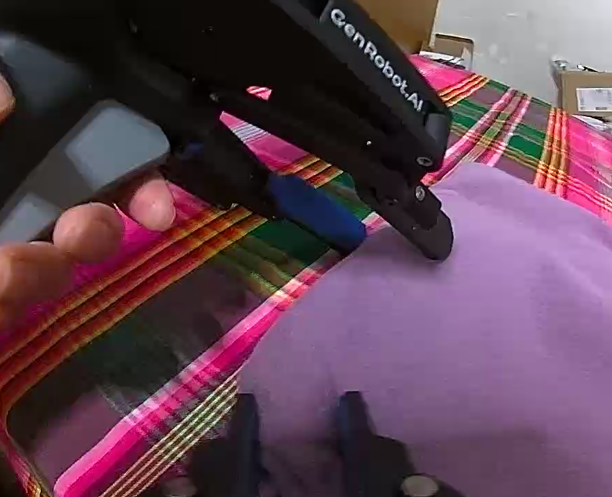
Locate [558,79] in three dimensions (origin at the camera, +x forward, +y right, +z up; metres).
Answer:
(1.108, 0.798, 0.560)

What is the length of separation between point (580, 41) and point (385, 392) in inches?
57.93

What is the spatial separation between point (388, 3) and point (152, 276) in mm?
1231

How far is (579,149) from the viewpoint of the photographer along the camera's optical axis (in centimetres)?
42.5

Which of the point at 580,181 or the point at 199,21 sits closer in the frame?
the point at 199,21

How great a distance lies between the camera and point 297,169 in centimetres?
26.8

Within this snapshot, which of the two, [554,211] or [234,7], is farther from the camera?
[554,211]

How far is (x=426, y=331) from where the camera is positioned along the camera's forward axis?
14.5cm

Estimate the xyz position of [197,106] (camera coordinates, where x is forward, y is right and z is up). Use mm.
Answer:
(102, -27, 36)

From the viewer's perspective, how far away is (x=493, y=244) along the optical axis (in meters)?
0.178

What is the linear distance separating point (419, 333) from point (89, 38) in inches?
5.28

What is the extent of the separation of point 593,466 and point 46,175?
0.175 meters

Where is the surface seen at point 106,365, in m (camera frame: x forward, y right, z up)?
(0.139, -0.074, -0.041)

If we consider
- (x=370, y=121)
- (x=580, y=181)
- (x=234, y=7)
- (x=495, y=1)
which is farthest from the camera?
(x=495, y=1)

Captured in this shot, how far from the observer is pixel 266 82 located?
0.312 ft

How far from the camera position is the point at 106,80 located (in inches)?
3.39

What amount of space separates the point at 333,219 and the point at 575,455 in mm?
137

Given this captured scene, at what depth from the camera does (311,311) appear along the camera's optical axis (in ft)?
0.496

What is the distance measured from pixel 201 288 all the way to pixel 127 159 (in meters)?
0.090

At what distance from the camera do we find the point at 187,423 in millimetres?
126

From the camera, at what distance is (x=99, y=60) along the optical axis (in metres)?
0.080

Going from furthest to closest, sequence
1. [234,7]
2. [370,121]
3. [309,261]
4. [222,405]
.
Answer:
[309,261] → [222,405] → [370,121] → [234,7]

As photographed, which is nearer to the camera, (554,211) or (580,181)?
(554,211)
